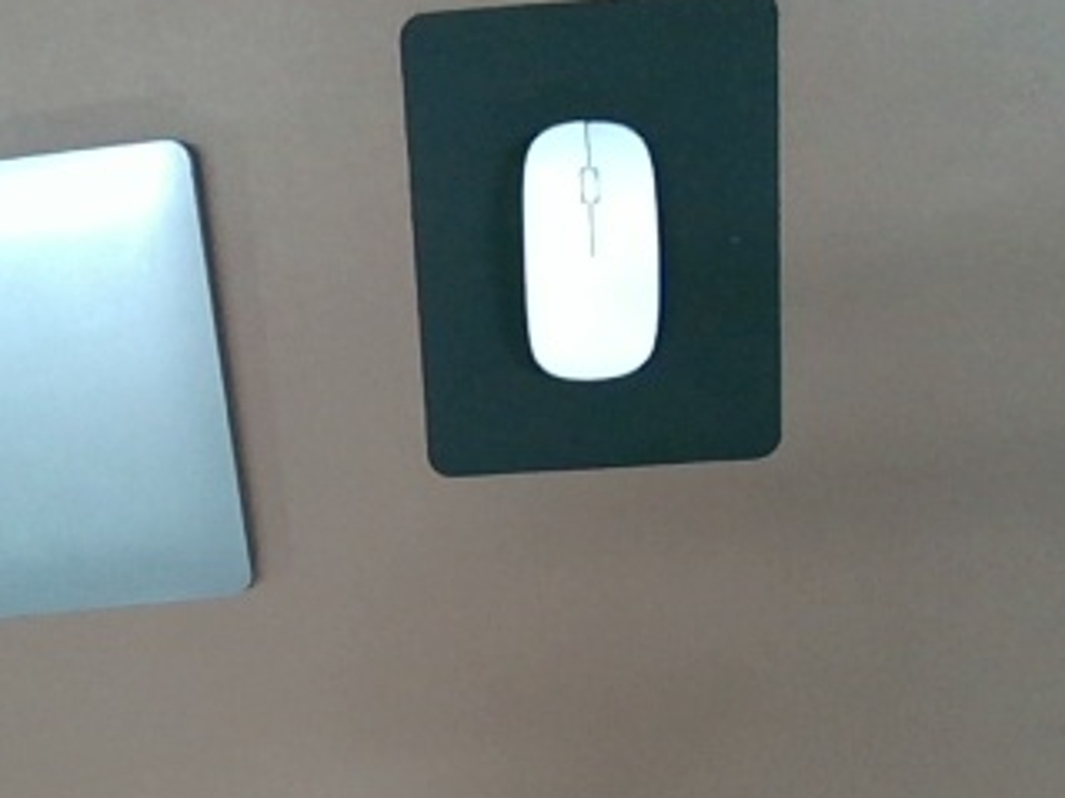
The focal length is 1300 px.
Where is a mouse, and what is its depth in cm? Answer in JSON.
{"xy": [589, 252], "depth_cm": 56.2}
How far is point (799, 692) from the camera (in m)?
0.634
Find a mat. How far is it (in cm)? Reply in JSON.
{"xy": [465, 362], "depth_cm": 60.0}
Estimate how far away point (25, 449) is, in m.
0.606
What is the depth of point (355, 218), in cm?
58.6
